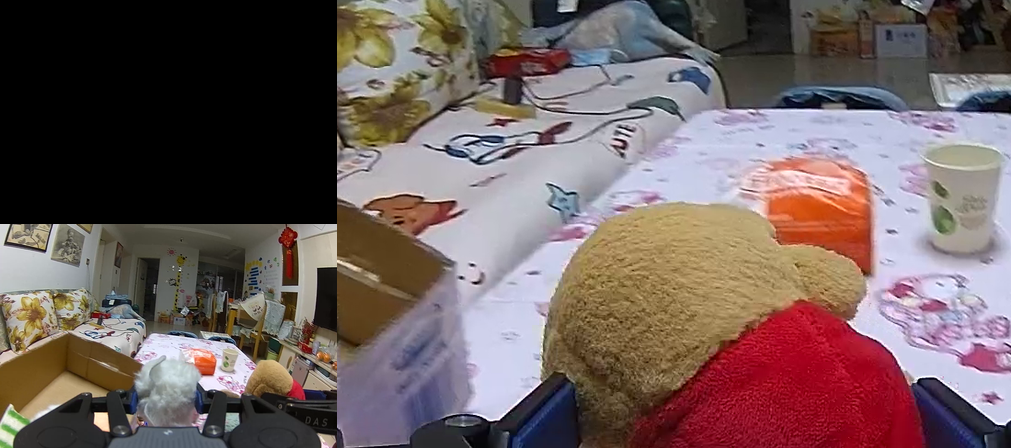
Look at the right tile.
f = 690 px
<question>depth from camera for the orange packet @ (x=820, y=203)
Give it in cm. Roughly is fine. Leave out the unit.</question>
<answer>50</answer>
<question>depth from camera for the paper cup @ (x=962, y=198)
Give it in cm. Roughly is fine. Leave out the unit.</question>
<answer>51</answer>
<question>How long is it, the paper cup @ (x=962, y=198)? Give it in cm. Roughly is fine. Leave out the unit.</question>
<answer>9</answer>
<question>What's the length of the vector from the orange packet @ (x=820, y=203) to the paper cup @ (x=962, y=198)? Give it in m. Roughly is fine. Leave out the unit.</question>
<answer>0.11</answer>
